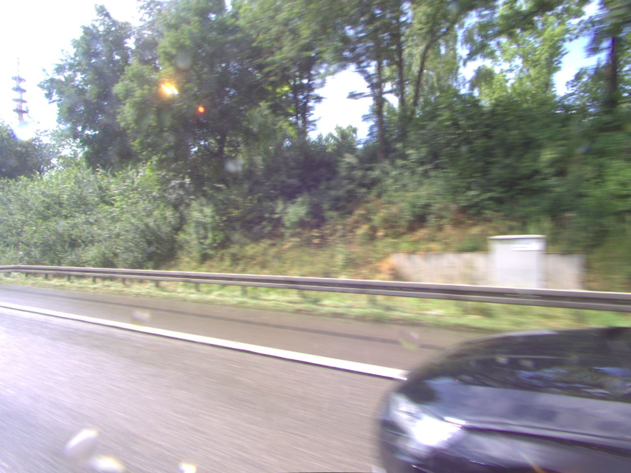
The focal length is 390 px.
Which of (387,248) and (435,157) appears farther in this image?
(435,157)

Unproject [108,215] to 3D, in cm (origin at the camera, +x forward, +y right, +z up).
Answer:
(2048, -1073, 102)

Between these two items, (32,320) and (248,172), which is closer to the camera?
(32,320)

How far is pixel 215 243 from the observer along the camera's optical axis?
1658 cm

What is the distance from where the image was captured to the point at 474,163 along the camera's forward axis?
13256 mm

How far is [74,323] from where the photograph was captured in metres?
7.88

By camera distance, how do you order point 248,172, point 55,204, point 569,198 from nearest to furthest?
point 569,198
point 248,172
point 55,204

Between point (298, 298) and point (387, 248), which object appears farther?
point (387, 248)

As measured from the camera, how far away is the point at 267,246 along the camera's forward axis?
1558cm

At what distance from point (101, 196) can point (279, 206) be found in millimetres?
12177

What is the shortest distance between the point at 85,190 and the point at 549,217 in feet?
74.4

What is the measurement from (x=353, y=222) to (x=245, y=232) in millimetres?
4802

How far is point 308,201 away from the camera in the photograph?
51.3ft

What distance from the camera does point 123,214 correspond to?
60.8 feet

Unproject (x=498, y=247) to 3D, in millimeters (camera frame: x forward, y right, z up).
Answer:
(8866, 4262, -252)

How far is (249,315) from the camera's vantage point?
8914 millimetres

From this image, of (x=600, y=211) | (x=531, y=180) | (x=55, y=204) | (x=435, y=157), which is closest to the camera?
(x=600, y=211)

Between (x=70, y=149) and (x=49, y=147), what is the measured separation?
2.55m

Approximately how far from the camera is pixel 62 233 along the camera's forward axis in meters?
22.3

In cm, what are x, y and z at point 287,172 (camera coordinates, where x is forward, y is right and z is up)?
(1738, -125, 276)

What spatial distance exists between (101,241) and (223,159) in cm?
740

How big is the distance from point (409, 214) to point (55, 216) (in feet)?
70.1

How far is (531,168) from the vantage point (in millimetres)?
11618
